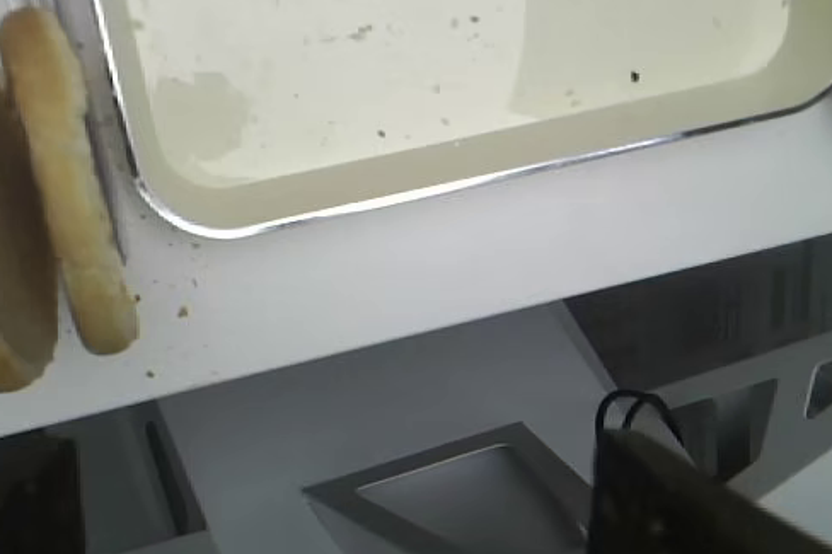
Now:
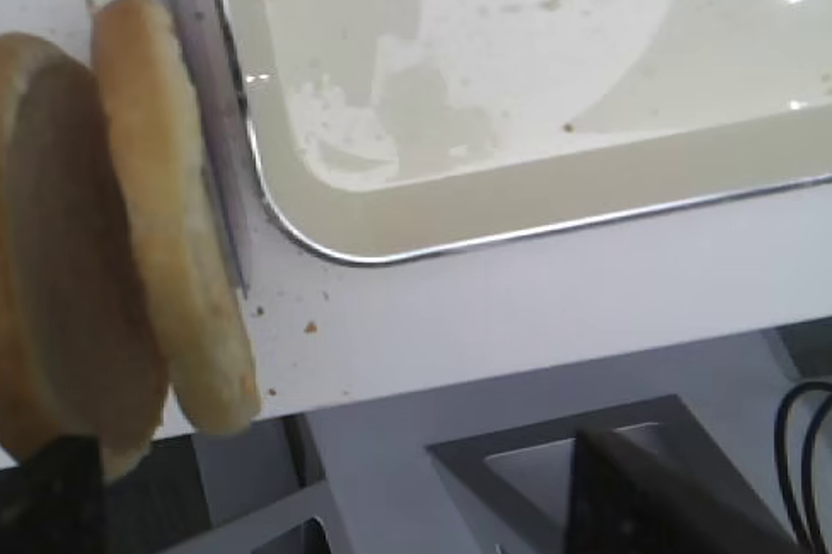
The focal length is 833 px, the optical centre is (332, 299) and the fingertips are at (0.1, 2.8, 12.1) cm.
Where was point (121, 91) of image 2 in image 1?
[23, 59]
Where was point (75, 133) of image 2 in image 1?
out of view
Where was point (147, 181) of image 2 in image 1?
[44, 116]
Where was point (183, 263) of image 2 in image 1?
[72, 171]
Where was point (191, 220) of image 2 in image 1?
[78, 143]
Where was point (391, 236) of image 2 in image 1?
[246, 215]
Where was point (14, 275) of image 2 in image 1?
out of view
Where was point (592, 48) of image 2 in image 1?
[393, 70]
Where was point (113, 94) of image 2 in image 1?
[17, 61]
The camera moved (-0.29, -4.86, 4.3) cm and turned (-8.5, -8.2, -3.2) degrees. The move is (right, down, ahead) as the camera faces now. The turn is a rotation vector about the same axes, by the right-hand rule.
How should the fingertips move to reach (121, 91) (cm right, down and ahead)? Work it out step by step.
Same point in image 1: (23, 59)
Lens distortion: small
With the camera's turn undone = (23, 59) rotated by (8.5, 8.2, 3.2) degrees = (157, -83)
Shift in y = -83 - 91 = -174 px
Pixels from centre = -83 - 299 = -382 px
Depth = (focal length * move down - pixels from centre * move ahead) / shift = (833 * (-4.86) - (-382) * 4.3) / (-174) = (-4048.38 - (-1642.6)) / (-174) = -2405.78 / (-174) = 13.8 cm
Right of the camera = (x - centre x) * depth / focal length = (121 - 332) * 13.8 / 833 = -3.5 cm
Down from the camera = (y - centre y) * depth / focal length = (91 - 299) * 13.8 / 833 = -3.4 cm
From the fingertips = (right, down, depth) - fingertips = (-3.5, -3.4, 13.8) - (0.1, 2.8, 12.1) = (-3.6, -6.2, 1.7) cm
Between the fingers? no
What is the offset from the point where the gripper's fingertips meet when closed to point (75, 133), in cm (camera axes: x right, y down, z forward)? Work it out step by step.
Same point in image 1: out of view, so can't triangulate
Depth ≈ 16.3 cm
Right of the camera = (x - centre x) * depth / focal length = (75 - 332) * 16.3 / 833 = -5.0 cm
Down from the camera = (y - centre y) * depth / focal length = (133 - 299) * 16.3 / 833 = -3.2 cm
From the fingertips = (right, down, depth) - fingertips = (-5.0, -3.2, 16.3) - (0.1, 2.8, 12.1) = (-5.1, -6.0, 4.2) cm
Between the fingers? no
